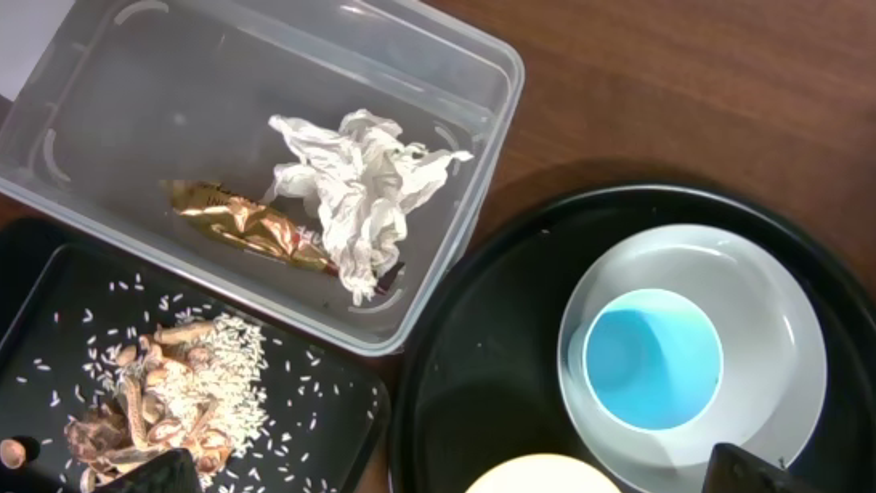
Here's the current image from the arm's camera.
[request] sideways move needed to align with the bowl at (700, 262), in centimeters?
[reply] right by 17.6cm
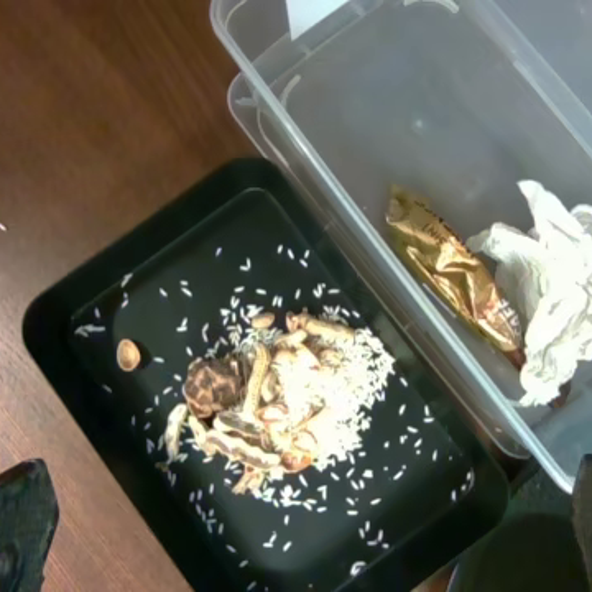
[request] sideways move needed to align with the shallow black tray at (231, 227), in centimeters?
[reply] left by 6.0cm
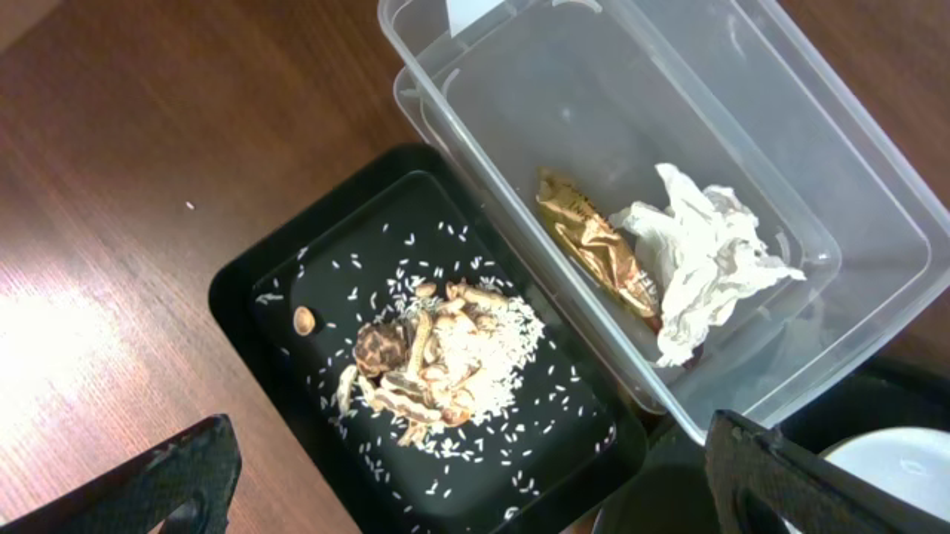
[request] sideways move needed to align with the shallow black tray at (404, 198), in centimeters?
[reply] left by 5.4cm
